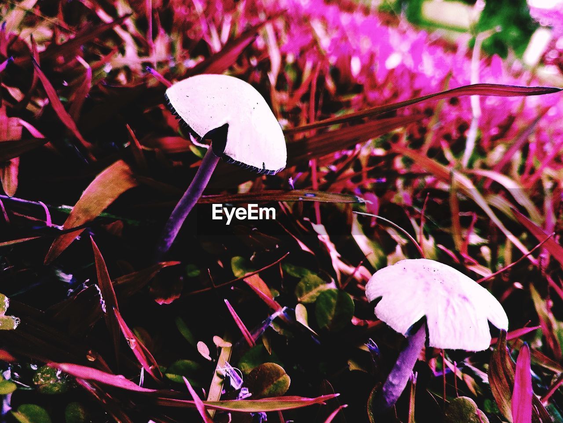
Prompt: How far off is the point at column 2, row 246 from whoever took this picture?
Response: ~0.074 m.

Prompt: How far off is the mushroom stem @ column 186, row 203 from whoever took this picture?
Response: ~0.081 m.

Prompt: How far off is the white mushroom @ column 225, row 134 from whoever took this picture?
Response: ~0.070 m.

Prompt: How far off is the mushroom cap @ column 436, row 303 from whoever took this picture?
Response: ~0.066 m.

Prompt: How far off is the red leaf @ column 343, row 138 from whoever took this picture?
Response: ~0.101 m.

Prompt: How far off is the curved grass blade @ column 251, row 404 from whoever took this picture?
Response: ~0.067 m.

